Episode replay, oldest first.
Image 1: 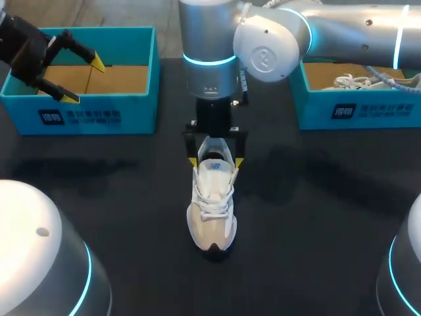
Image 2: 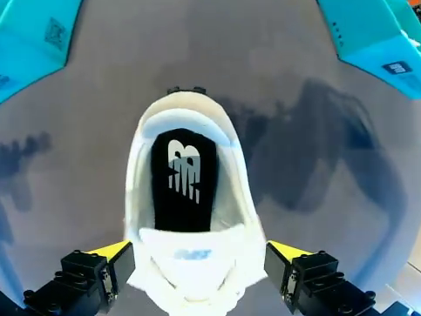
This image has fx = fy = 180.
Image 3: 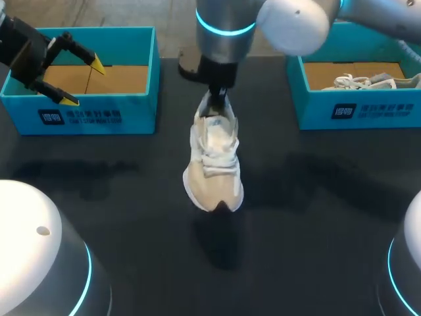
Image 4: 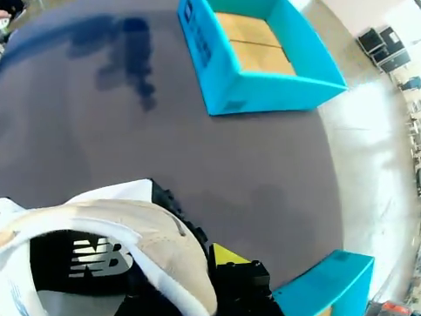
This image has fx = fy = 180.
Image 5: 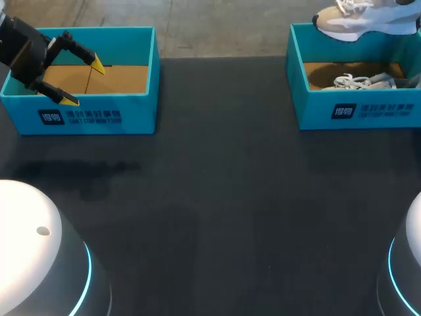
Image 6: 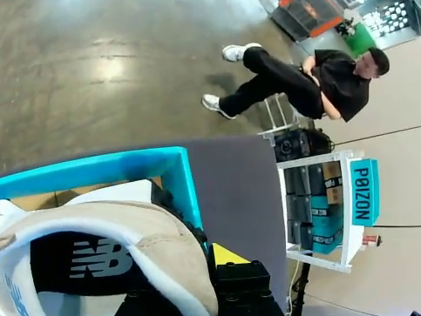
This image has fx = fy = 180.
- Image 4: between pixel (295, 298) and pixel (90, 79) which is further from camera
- Pixel (90, 79)
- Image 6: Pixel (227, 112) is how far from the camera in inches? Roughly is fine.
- 53 inches
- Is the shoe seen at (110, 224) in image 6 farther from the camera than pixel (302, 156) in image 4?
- No
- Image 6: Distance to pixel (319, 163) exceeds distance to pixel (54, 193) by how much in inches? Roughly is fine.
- 35 inches
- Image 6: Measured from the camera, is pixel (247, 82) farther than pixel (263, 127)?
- No
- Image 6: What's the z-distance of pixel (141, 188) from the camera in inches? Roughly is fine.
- 5 inches
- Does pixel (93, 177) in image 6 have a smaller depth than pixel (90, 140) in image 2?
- No
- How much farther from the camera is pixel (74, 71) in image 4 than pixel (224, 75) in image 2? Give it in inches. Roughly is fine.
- 4 inches
